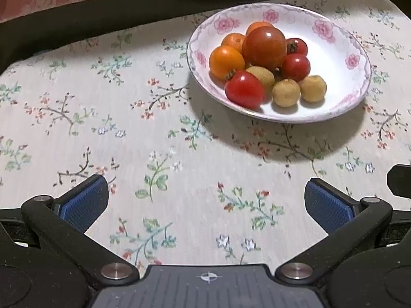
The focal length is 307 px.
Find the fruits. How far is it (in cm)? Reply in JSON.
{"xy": [266, 64], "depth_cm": 27.1}
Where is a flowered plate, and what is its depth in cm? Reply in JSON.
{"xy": [344, 37], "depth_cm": 30.2}
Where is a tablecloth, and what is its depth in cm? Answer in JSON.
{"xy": [45, 128], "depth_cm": 26.4}
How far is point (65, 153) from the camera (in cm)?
24.5
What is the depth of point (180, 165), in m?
0.241
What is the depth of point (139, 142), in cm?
25.6
